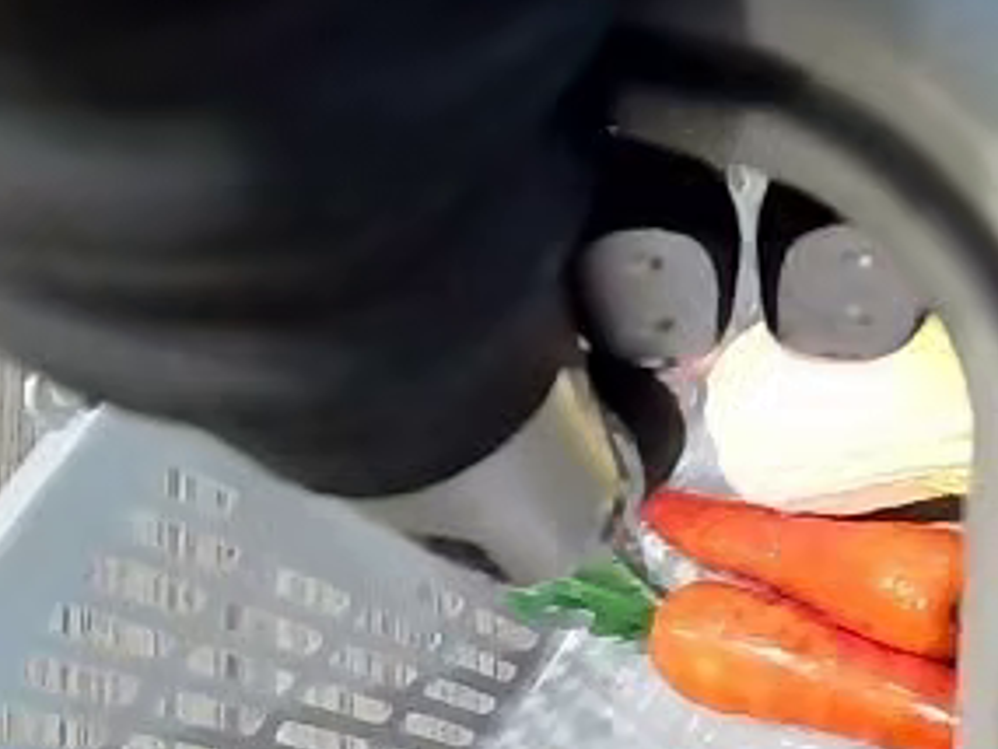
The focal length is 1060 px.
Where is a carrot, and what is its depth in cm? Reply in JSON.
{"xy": [733, 649], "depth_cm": 33.5}
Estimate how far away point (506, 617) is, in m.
0.396
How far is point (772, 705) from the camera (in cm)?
33.1
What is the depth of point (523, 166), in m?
0.066
